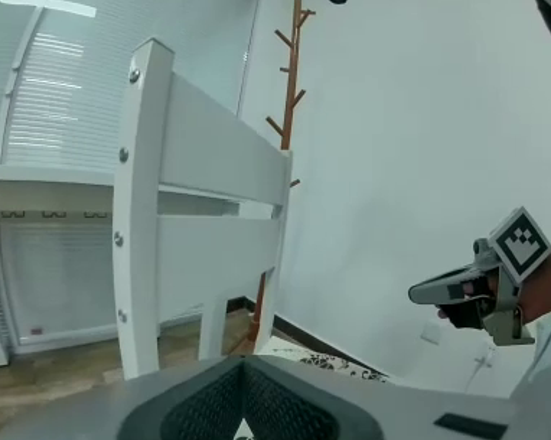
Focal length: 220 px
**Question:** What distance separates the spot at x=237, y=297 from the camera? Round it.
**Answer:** Looking through the camera, the spot at x=237, y=297 is about 1.4 m away.

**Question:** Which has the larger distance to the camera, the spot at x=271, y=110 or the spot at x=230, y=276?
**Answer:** Out of the spot at x=271, y=110 and the spot at x=230, y=276, the one further from the camera is the spot at x=271, y=110.

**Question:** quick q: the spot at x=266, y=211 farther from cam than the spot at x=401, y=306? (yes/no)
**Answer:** Yes.

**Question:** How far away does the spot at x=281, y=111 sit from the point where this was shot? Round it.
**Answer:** The range from the camera to the spot at x=281, y=111 is 1.4 m.

